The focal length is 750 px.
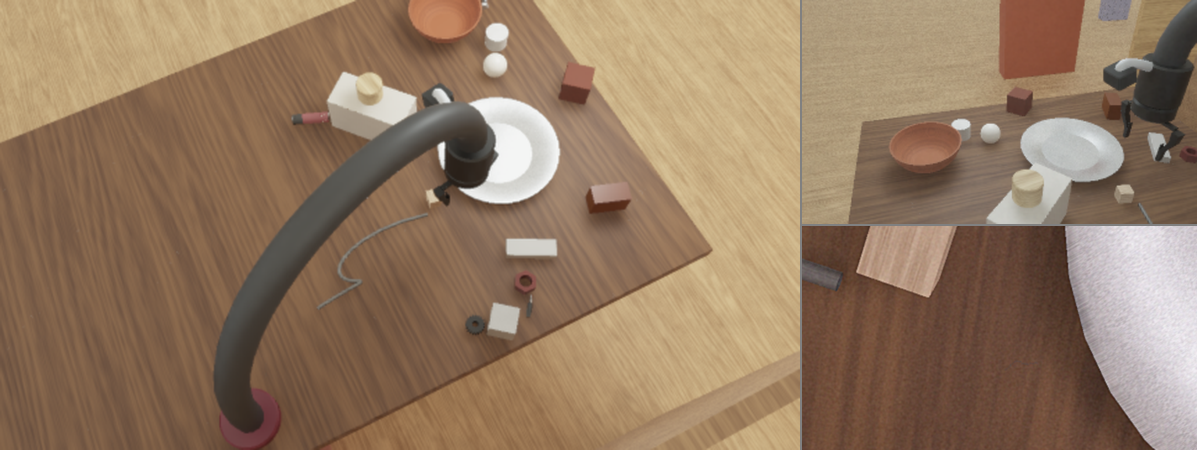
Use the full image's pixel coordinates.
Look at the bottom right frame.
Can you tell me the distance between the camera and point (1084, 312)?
0.21 meters

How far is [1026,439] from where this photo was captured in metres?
0.24

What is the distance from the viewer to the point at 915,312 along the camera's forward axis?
0.23m

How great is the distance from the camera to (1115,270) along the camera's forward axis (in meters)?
0.21

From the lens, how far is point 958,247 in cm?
22.2

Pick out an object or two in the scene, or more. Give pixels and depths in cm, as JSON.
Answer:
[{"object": "block", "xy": [909, 238], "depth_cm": 19.8}]

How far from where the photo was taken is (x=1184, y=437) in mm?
219
